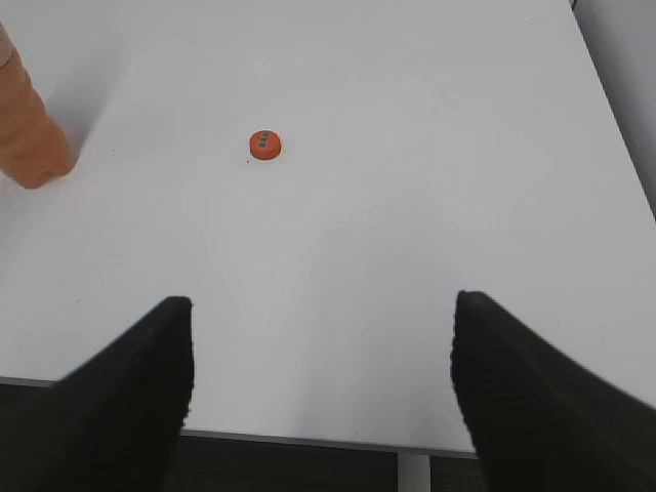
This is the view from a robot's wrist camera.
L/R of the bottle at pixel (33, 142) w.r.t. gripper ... left
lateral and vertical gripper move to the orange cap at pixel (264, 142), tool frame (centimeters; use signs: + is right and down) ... (-5.0, 5.0)
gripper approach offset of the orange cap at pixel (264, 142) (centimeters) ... 36.5
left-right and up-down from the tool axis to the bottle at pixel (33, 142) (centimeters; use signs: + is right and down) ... (-23.7, 3.7)
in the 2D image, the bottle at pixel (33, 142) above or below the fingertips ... above
